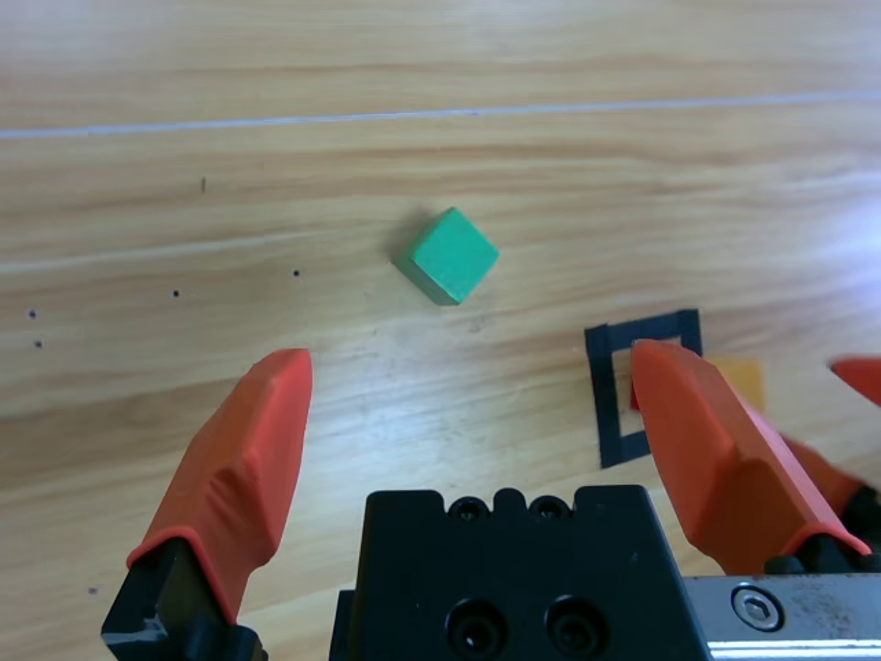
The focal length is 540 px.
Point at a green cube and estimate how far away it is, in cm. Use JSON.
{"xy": [448, 260], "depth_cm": 30.6}
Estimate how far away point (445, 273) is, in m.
0.306
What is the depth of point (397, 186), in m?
0.337
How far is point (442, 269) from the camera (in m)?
0.305
